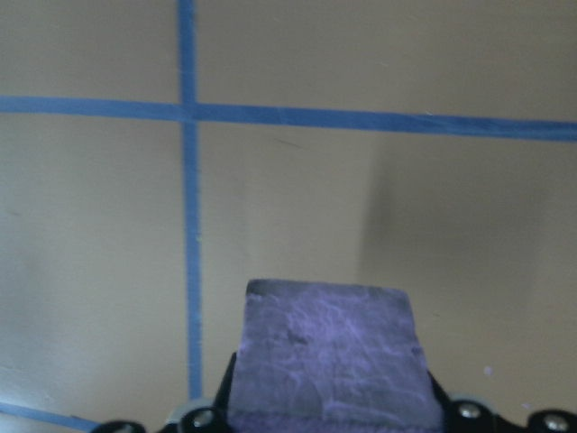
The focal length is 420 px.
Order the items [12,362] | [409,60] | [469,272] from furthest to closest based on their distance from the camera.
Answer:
1. [12,362]
2. [469,272]
3. [409,60]

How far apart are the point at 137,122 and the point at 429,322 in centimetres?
21.2

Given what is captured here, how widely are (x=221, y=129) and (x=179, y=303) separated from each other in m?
0.119

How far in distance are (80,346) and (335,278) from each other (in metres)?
0.195

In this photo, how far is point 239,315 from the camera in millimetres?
272

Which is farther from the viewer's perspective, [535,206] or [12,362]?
[12,362]

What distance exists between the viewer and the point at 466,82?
212 mm

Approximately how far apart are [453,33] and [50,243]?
10.96 inches

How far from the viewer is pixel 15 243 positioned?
28.8 cm

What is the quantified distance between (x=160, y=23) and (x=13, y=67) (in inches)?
3.95

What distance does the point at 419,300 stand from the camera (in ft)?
0.812

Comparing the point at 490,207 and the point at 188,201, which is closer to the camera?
the point at 490,207

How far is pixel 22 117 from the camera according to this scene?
26.1 centimetres

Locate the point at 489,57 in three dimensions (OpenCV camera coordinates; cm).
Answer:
(9.9, -7.9, 20.7)

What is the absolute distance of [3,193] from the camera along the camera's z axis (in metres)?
0.279

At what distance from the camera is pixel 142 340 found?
0.954ft

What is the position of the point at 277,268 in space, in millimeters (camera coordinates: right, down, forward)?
(-9, 32, 258)

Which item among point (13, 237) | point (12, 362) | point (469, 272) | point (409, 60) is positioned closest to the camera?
point (409, 60)

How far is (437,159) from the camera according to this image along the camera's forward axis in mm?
224

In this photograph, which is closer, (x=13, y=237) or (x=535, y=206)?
(x=535, y=206)

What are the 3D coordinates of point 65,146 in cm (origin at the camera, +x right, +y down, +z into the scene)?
(-14.2, -4.4, 26.1)

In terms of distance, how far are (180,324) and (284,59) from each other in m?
0.182

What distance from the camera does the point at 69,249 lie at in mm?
281
